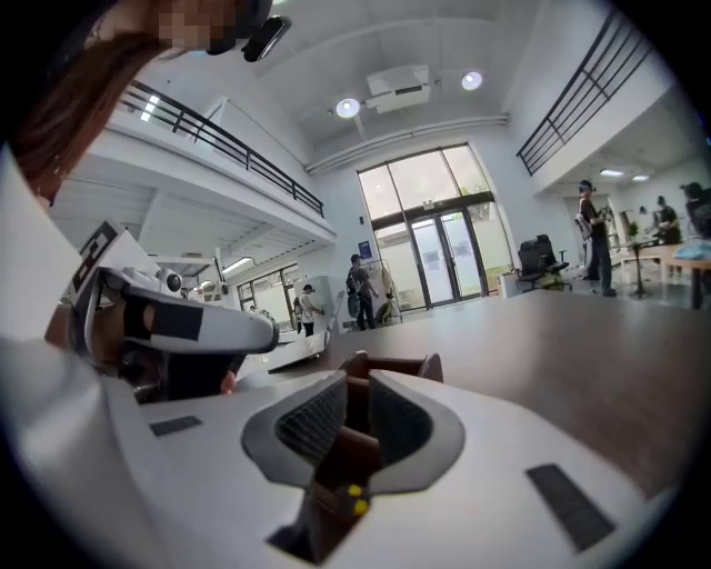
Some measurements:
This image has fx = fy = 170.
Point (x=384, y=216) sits 4.05 meters from the camera.
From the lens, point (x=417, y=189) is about 3.86 meters away.
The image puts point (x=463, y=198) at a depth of 3.56 meters.
